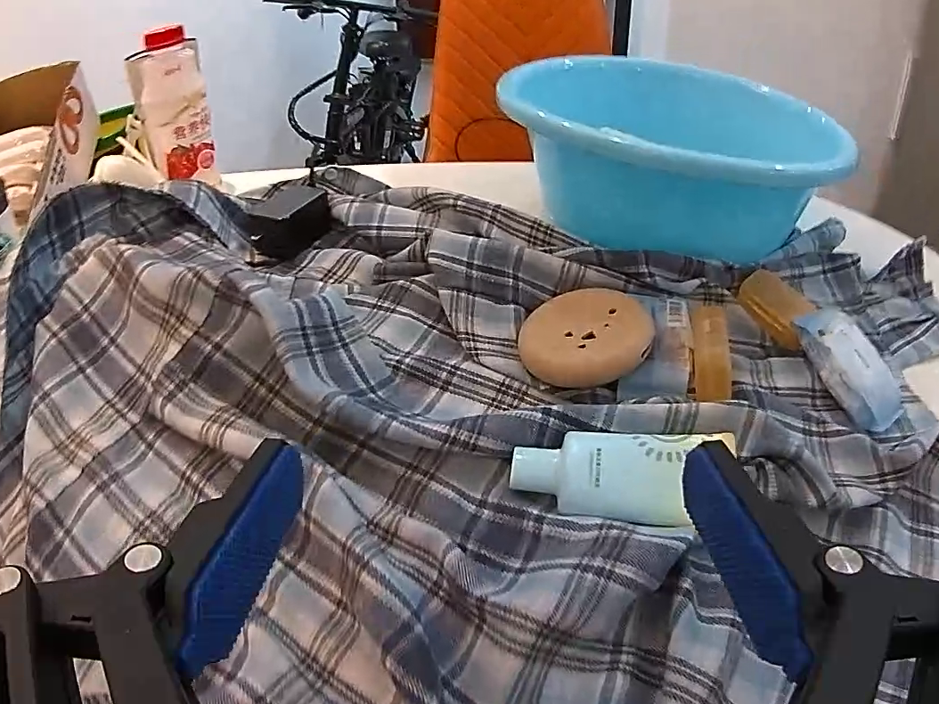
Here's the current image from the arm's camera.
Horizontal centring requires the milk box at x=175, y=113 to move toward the right.
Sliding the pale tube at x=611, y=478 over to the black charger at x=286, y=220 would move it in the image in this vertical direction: up.
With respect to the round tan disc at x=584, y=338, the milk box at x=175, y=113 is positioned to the left in the frame.
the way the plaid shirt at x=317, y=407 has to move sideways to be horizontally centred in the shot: right.
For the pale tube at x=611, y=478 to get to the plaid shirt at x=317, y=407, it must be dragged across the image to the left.
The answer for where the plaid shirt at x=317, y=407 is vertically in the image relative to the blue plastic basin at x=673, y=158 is down.
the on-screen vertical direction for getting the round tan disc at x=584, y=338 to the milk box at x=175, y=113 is up
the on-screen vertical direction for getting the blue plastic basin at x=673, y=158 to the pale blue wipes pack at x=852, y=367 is down
